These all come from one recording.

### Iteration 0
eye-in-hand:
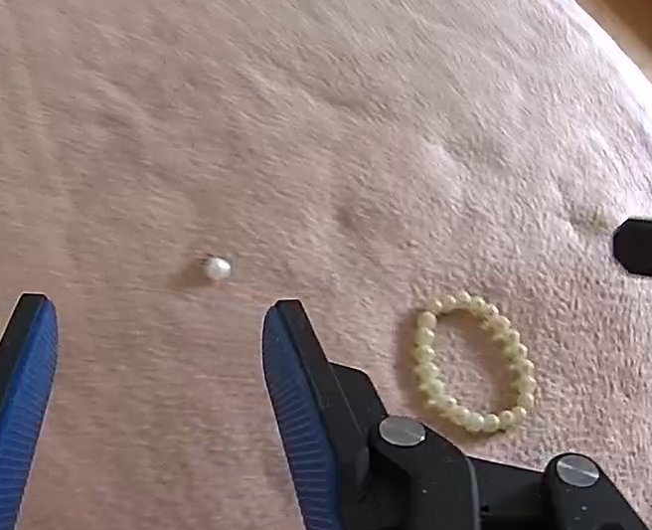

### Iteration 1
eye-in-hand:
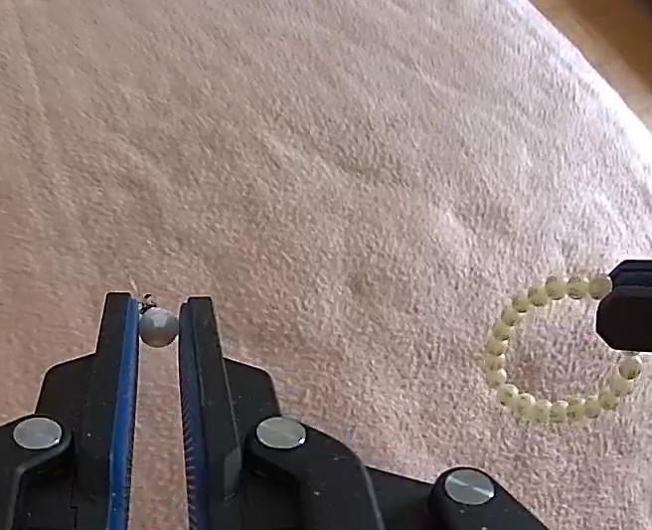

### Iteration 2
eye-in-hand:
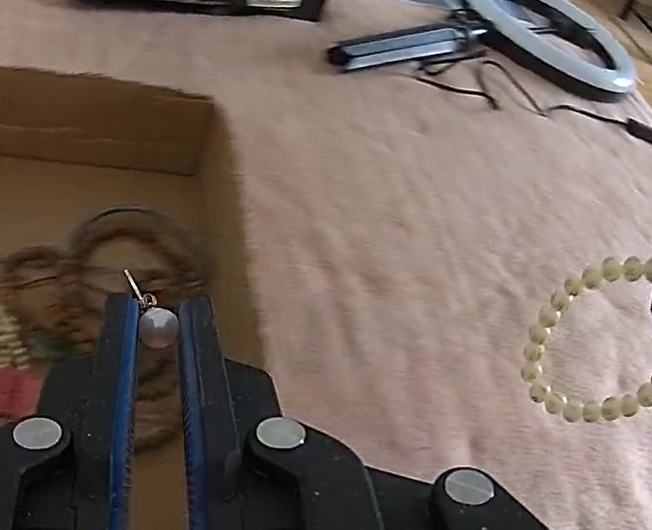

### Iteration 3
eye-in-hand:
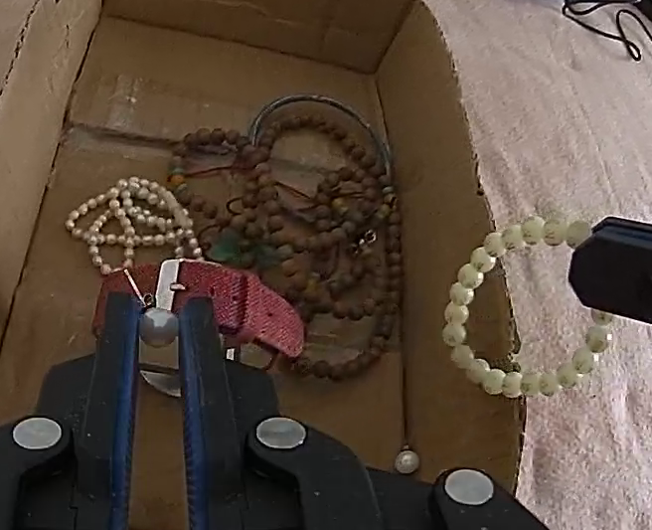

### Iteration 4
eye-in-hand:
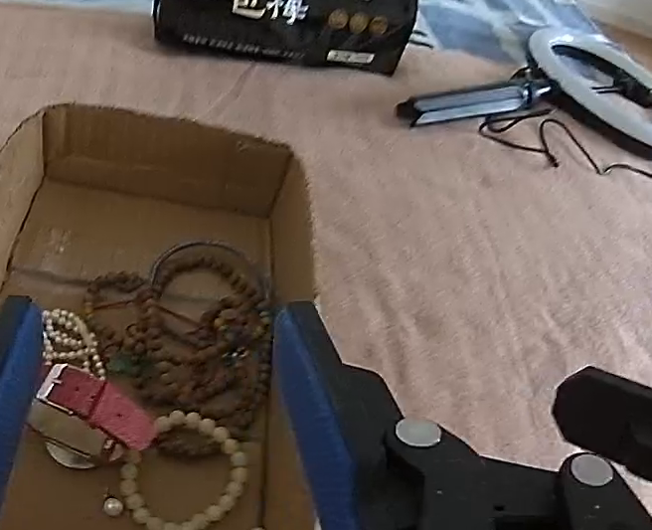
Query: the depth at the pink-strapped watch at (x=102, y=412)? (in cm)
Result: 22.9
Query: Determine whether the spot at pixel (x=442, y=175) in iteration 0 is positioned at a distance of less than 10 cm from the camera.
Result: no
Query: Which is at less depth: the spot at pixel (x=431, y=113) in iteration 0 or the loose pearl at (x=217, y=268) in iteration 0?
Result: loose pearl at (x=217, y=268) in iteration 0
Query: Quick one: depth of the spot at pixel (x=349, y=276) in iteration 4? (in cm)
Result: 39.7
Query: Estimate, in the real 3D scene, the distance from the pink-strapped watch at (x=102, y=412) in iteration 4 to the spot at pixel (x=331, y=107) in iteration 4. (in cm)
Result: 35.4
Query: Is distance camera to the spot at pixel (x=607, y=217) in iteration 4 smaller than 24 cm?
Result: no
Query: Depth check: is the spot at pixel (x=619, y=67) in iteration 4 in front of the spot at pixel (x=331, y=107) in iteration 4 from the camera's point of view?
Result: no
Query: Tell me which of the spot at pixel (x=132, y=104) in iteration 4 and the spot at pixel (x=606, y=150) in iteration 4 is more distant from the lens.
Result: spot at pixel (x=606, y=150) in iteration 4
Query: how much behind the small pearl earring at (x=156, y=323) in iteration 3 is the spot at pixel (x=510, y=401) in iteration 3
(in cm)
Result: 5.9
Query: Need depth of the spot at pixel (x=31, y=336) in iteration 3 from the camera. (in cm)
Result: 19.8
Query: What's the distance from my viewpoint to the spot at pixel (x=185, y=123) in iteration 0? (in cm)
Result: 25.9
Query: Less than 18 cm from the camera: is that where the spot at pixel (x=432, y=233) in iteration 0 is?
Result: no
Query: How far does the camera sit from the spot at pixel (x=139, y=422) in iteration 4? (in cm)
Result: 24.3
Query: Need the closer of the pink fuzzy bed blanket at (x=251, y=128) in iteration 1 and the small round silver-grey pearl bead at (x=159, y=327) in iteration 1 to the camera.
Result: small round silver-grey pearl bead
